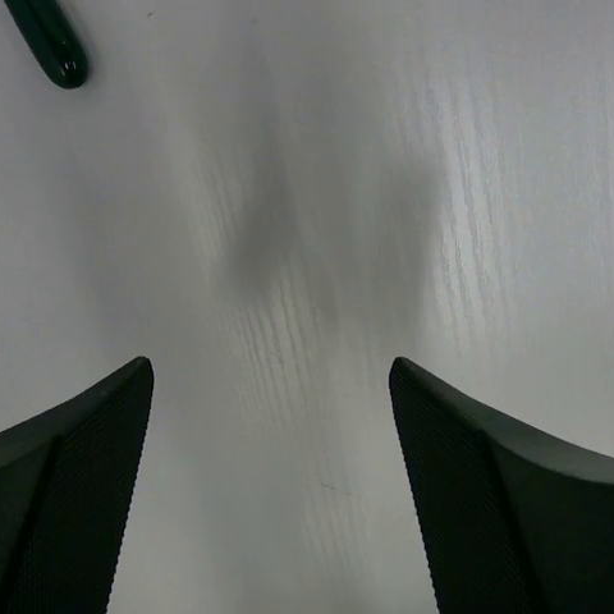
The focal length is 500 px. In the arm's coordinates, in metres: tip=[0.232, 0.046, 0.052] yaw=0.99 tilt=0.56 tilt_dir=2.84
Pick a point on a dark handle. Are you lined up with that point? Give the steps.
Dark handle: at (54, 44)
Where the gripper would land: (289, 321)
Error right in the picture: about -0.074 m
Error up in the picture: about 0.093 m
Picture right, in the arm's axes = (cos(yaw), sin(yaw)) = (cos(0.99), sin(0.99)) = (0.549, 0.836)
Picture up, in the arm's axes = (-sin(yaw), cos(yaw)) = (-0.836, 0.549)
Move = error right * picture right + error up * picture up = -0.074 * (0.549, 0.836) + 0.093 * (-0.836, 0.549) = (-0.118, -0.011) m
New position = tip + move = (0.232, 0.046) + (-0.118, -0.011) = (0.114, 0.035) m
Distance to move = sqrt((-0.118)^2 + (-0.011)^2) = 0.119 m
Lined up (within 0.02 m)? 0.119 >= 0.02, so no
